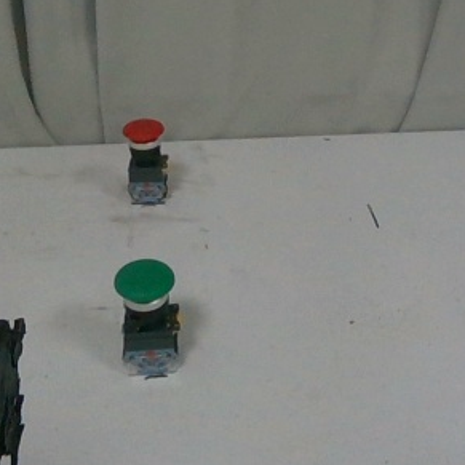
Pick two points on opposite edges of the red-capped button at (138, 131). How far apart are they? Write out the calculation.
True size ~ 3.7 cm
Edges: (123, 131), (163, 131)
Size in pixels = 163 - 123 = 40 px
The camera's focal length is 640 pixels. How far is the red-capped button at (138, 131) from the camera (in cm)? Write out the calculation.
Distance = focal length * true size / size in pixels = 640 * 3.7 / 40 = 59.2 cm
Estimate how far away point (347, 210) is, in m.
0.592
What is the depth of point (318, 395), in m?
0.410
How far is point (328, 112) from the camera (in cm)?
69.8
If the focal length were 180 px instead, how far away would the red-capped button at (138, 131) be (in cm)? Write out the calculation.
Distance = focal length * true size / size in pixels = 180 * 3.7 / 40 = 16.6 cm
